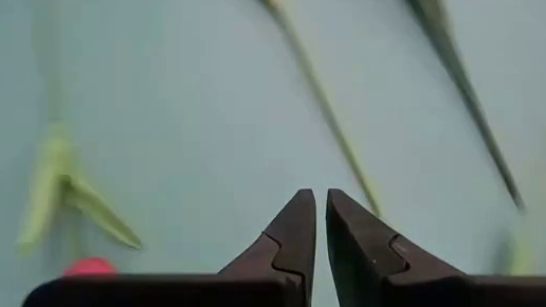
Relative to the camera, pixel x=36, y=150 sits at a depth of 26.5cm.
The direct distance between pixel x=200, y=272 and pixel x=21, y=284 works out to 11.9cm.
In this image, the depth of pixel x=380, y=65 is roughly 26.9cm.
The photo places pixel x=200, y=272 at a depth of 22.9cm.
The z-distance from the camera to pixel x=18, y=167 is 26.1cm.
The direct distance between pixel x=36, y=150 and pixel x=10, y=90 works out to 6.1cm.
The vector from pixel x=18, y=167 to pixel x=210, y=250 has a length of 15.9cm.
From the camera's viewpoint, the closer of pixel x=210, y=250 and pixel x=10, y=90 is pixel x=210, y=250.
